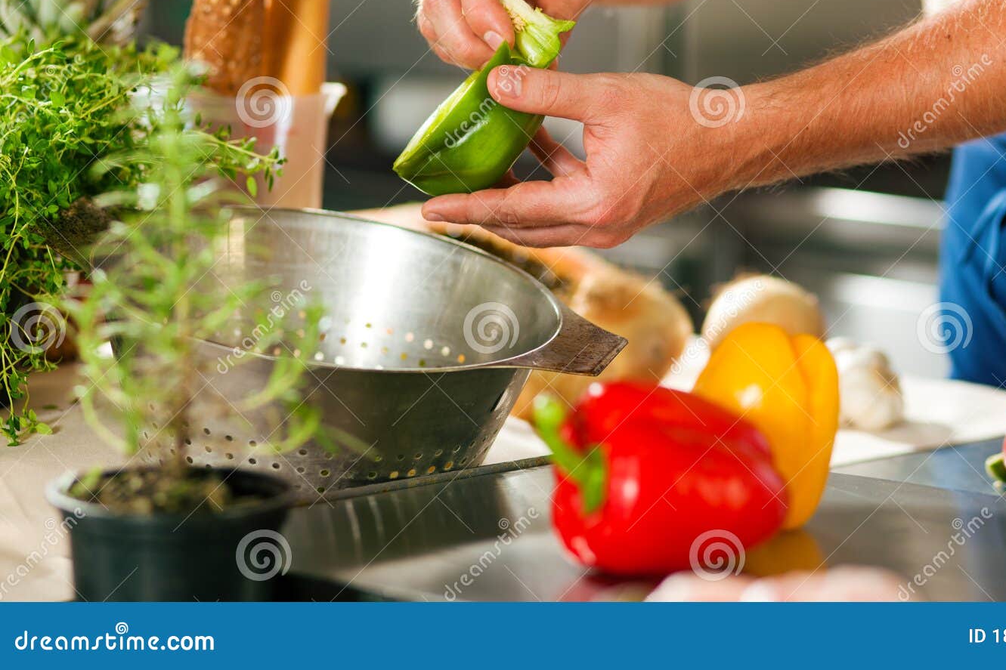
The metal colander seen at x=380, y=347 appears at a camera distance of one hundred seventeen centimetres.
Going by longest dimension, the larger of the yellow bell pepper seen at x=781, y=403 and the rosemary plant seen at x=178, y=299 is the rosemary plant.
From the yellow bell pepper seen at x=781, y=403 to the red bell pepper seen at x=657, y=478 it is eleven centimetres.
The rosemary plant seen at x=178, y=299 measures eleven centimetres across.
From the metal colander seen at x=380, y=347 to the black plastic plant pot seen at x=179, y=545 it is thirty-nine centimetres.
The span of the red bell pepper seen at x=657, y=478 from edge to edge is nine centimetres.
